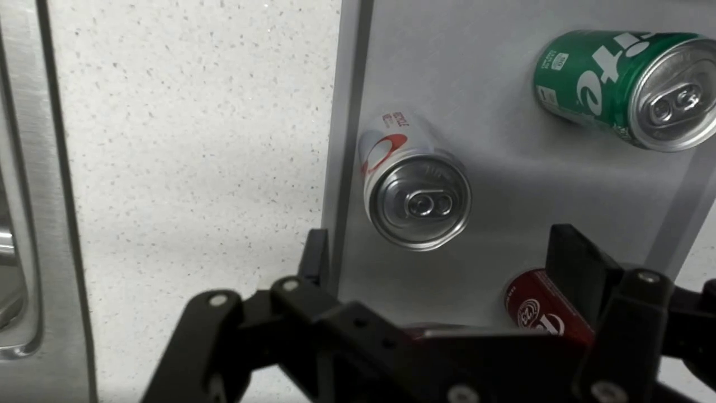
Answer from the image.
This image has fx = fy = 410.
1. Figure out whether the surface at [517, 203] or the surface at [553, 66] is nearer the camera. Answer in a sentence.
The surface at [553, 66] is in front.
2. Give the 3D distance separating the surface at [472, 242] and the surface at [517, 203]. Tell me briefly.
Around 48 millimeters, point to point.
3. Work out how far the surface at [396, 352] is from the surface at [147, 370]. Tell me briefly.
Best guess: 379 millimeters.
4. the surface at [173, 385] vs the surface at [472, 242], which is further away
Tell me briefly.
Farther: the surface at [472, 242]
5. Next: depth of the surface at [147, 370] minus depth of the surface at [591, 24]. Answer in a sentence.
I'd say 95 millimeters.
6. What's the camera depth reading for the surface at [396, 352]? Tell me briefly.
Roughly 80 millimeters from the viewpoint.
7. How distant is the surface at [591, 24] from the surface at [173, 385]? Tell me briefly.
Roughly 318 millimeters.
